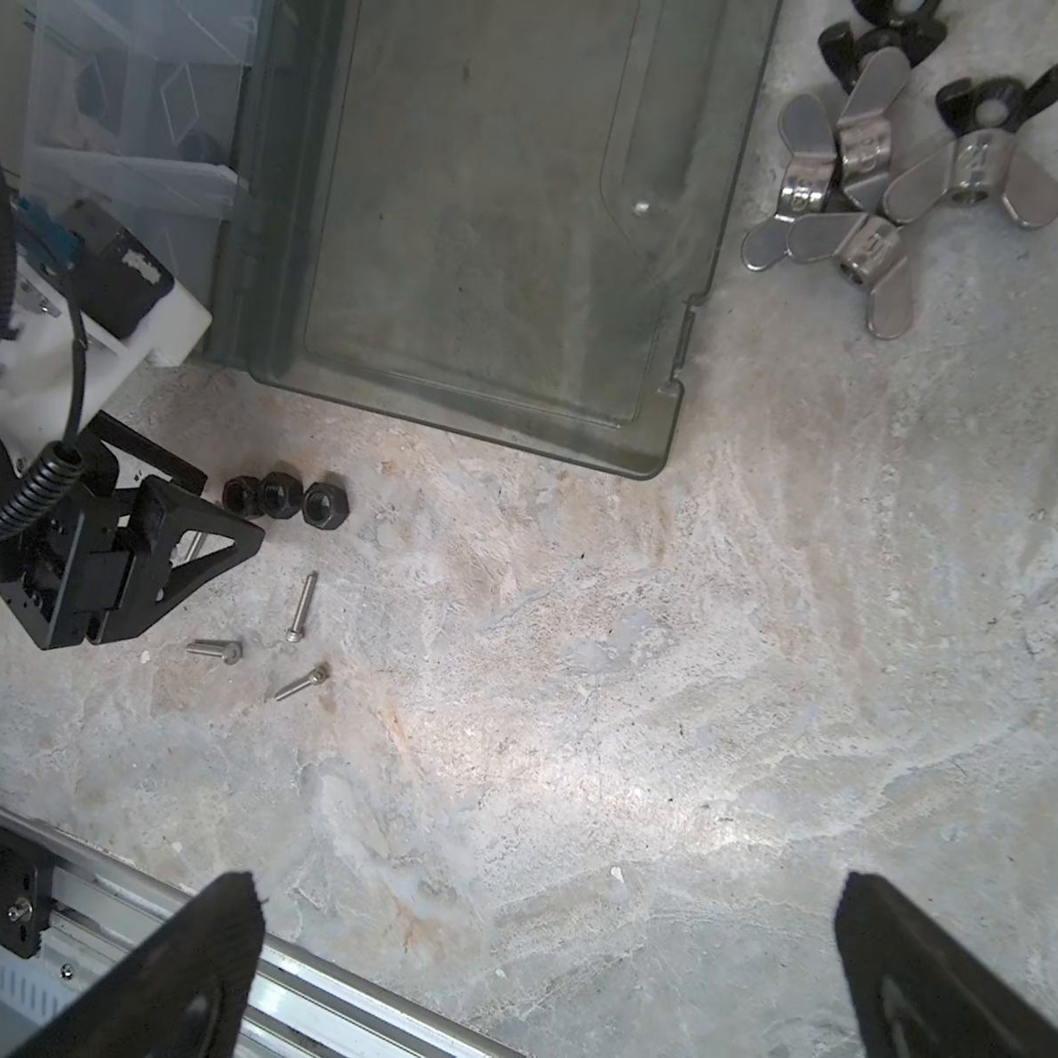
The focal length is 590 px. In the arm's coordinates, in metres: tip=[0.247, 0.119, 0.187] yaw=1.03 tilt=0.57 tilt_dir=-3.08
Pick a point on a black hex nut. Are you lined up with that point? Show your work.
Black hex nut: pixel (324, 497)
Going straight down, the gripper lands at: (675, 682)
Error right in the picture ≈ -0.181 m
Error up in the picture ≈ 0.082 m
Picture right, in the arm's axes = (cos(yaw), sin(yaw)) = (cos(1.03), sin(1.03)) = (0.515, 0.857)
Picture up, in the arm's axes = (-sin(yaw), cos(yaw)) = (-0.857, 0.515)
Move = error right × picture right + error up × picture up = -0.181 × (0.515, 0.857) + 0.082 × (-0.857, 0.515) = (-0.163, -0.113) m
New position = tip + move = (0.247, 0.119) + (-0.163, -0.113) = (0.084, 0.006) m
Length of the move = √((-0.163)² + (-0.113)²) = 0.198 m
Lined up (within 0.02 m)? 0.198 ≥ 0.02, so no
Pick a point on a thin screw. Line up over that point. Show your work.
Thin screw: pixel (301, 614)
Going straight down, the gripper lands at: (675, 682)
Error right in the picture ≈ -0.197 m
Error up in the picture ≈ 0.024 m
Picture right, in the arm's axes = (cos(yaw), sin(yaw)) = (cos(1.03), sin(1.03)) = (0.515, 0.857)
Picture up, in the arm's axes = (-sin(yaw), cos(yaw)) = (-0.857, 0.515)
Move = error right × picture right + error up × picture up = -0.197 × (0.515, 0.857) + 0.024 × (-0.857, 0.515) = (-0.122, -0.156) m
New position = tip + move = (0.247, 0.119) + (-0.122, -0.156) = (0.125, -0.037) m
Length of the move = √((-0.122)² + (-0.156)²) = 0.198 m
Lined up already (within 0.02 m)? 0.198 ≥ 0.02, so no
